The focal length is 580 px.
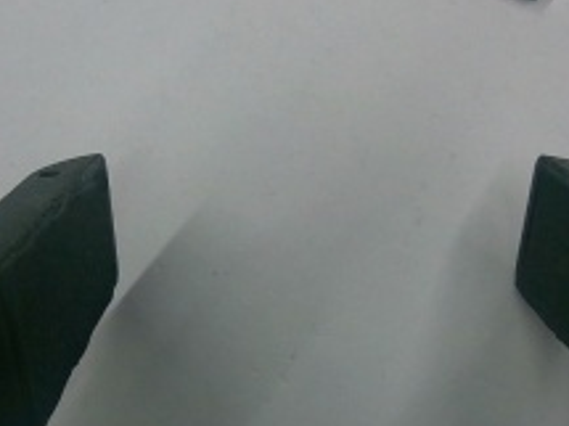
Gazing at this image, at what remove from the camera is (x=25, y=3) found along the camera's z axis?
0.457ft

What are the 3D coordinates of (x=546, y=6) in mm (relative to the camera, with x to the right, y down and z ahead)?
(59, -47, 130)

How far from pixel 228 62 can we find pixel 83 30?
37 mm

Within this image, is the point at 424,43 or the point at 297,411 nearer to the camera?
the point at 297,411

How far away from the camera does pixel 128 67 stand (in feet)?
0.423

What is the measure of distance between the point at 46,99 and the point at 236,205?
0.051 m

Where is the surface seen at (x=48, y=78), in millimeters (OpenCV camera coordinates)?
(-53, -30, 129)

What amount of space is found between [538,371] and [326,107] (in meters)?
0.065

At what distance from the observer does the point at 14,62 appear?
0.432 feet

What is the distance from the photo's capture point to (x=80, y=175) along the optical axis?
0.083 meters

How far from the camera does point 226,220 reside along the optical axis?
4.39 inches

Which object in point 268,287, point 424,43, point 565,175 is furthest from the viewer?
point 424,43

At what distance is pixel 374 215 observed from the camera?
0.361 feet

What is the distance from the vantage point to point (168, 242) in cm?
11.0

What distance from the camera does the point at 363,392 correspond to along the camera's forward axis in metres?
0.096

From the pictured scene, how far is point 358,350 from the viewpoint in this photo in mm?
99

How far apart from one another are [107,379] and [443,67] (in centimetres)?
9.2

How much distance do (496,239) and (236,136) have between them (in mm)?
55

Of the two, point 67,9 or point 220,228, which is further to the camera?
point 67,9

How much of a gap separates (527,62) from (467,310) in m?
0.058

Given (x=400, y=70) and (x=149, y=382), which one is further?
(x=400, y=70)

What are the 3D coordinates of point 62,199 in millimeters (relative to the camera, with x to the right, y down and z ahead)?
(-30, -2, 77)

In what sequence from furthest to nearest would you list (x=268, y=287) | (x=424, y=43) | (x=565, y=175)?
(x=424, y=43), (x=268, y=287), (x=565, y=175)
